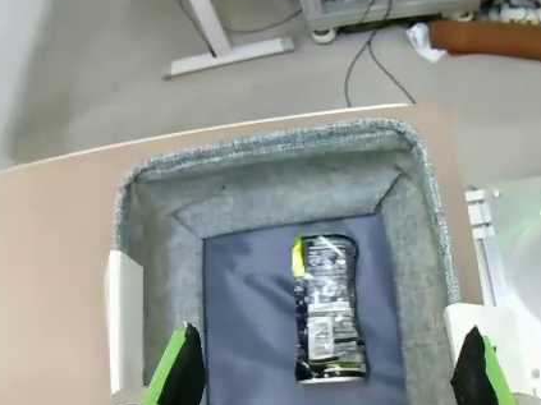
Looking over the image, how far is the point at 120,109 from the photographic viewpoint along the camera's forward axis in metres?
1.638

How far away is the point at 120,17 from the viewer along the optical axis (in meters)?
1.865

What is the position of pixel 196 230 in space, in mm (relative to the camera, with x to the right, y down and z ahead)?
(-61, 22, 373)

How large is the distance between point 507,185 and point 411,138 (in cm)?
26.7

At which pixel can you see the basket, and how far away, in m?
[270, 168], 0.337 m

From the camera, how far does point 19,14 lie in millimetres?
1767

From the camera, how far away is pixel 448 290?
10.35 inches

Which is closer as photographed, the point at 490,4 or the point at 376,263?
the point at 376,263

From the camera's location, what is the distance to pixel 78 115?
1.670 m

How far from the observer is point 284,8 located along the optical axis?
5.576 ft

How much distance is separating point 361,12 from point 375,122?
1.330m

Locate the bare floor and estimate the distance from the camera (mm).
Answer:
(78, 72), 1767 mm

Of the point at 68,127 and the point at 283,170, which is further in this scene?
the point at 68,127

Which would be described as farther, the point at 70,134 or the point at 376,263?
the point at 70,134

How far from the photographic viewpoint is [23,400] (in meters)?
0.351

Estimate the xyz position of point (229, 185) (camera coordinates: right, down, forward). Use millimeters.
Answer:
(-31, -13, 352)

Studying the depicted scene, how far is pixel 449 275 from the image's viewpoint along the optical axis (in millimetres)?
264

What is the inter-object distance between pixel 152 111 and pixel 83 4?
0.895 m

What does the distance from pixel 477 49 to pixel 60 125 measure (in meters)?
1.563
